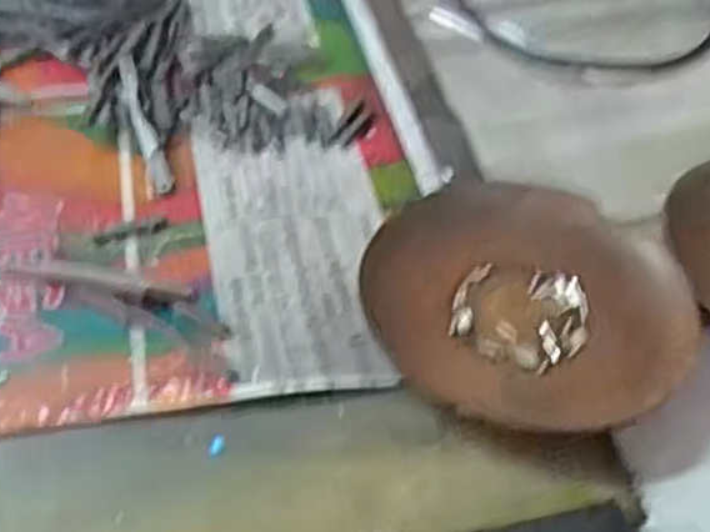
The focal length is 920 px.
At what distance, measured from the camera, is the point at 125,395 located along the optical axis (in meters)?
0.301

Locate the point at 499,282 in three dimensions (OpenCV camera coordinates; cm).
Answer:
(5.3, 0.6, 33.9)

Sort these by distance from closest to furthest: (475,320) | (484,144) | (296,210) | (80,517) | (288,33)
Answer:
1. (80,517)
2. (475,320)
3. (296,210)
4. (484,144)
5. (288,33)

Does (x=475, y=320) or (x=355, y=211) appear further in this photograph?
(x=355, y=211)

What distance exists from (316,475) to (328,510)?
0.012m

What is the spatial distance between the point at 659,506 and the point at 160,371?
0.165m

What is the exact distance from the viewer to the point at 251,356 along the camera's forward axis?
312mm

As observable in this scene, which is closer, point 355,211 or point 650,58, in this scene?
point 355,211

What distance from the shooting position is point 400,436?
0.963 ft

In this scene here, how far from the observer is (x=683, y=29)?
48.8cm

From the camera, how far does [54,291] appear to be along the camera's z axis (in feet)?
1.095

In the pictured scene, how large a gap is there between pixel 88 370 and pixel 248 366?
54 mm

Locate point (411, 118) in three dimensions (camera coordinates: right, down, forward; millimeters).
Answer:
(26, -68, 420)

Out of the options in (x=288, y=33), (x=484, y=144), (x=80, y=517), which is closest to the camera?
(x=80, y=517)

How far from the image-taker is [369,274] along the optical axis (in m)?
0.325

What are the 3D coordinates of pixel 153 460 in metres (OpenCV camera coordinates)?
(-0.063, 0.061, 0.285)

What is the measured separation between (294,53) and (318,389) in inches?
8.13

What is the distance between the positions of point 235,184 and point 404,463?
15.0cm

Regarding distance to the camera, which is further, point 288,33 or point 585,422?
point 288,33

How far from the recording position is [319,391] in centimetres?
30.4

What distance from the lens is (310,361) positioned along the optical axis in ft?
1.025

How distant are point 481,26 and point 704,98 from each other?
11.4 cm

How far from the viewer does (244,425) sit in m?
0.294
